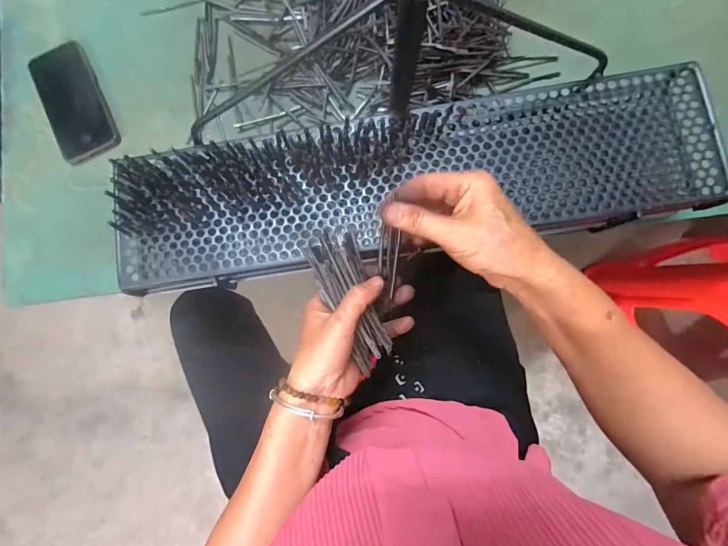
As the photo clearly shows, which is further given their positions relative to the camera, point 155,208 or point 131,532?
point 131,532

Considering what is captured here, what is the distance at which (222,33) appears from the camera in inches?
18.70

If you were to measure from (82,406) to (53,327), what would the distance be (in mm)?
249

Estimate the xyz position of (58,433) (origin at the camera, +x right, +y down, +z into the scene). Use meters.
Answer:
(-0.893, 0.468, 1.024)

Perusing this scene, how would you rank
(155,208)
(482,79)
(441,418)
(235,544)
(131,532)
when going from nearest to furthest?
(235,544) → (155,208) → (441,418) → (482,79) → (131,532)

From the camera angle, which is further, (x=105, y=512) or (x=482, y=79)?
(x=105, y=512)

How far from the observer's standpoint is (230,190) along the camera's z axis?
1.186ft

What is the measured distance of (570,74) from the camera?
470 mm

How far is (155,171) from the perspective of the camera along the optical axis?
0.357 metres

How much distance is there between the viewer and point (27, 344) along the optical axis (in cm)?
104.0

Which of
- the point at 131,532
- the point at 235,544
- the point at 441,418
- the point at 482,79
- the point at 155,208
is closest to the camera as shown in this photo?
the point at 235,544

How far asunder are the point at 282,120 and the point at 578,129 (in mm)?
335

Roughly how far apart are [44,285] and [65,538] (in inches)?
39.54

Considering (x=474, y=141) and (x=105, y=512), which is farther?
(x=105, y=512)

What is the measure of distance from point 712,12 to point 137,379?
54.67 inches

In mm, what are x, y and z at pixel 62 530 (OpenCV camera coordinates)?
(-842, 717, 989)

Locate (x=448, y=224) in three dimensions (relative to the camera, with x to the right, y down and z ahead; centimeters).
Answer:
(6.2, -3.7, 27.9)

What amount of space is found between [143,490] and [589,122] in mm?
1285

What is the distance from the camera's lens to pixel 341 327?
29.6 cm

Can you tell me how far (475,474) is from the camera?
28.1 cm

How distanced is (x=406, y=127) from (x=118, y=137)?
383 millimetres

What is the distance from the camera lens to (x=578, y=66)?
1.534 feet

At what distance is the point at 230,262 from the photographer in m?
0.357
